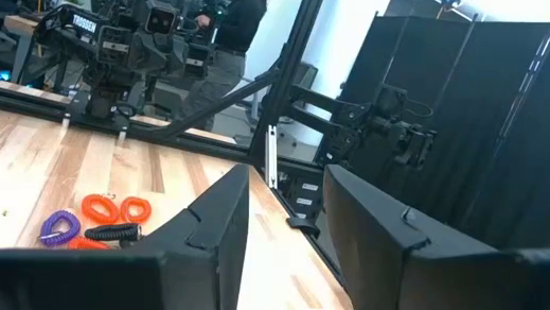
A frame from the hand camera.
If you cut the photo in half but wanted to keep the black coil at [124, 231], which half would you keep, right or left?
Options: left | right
left
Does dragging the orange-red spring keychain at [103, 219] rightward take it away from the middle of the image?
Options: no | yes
no
